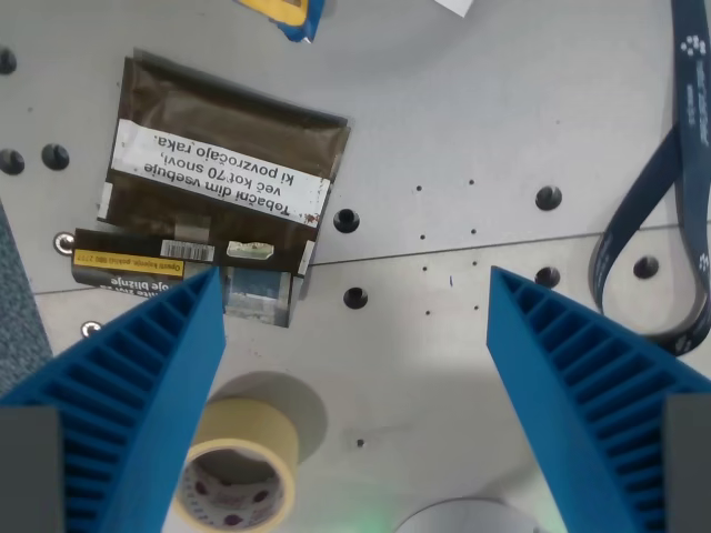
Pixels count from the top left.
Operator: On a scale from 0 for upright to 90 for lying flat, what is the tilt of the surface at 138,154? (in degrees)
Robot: 85°
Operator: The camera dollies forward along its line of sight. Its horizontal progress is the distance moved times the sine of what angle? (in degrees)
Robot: 24°
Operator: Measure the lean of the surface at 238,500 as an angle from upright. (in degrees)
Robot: 3°
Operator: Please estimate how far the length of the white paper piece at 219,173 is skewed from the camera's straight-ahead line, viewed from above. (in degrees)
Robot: 73°
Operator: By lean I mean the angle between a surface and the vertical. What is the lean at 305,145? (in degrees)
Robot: 90°
